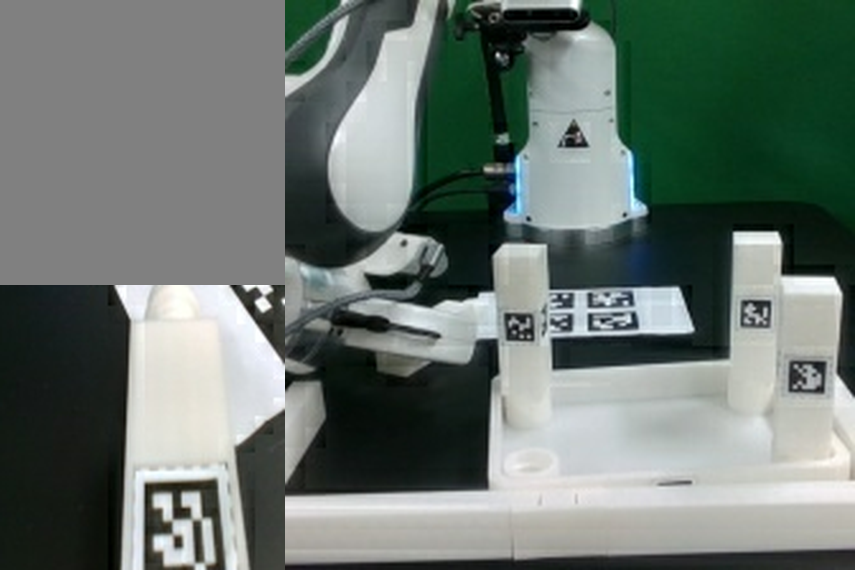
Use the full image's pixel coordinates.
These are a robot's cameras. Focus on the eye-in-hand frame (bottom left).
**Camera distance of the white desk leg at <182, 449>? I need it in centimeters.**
8 cm

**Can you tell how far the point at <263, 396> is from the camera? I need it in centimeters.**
15 cm

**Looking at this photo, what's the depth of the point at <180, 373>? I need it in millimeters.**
96 mm

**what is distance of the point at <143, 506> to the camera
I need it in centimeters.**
8 cm

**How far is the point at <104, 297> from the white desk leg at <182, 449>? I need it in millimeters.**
114 mm

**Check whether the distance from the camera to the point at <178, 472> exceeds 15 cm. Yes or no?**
no

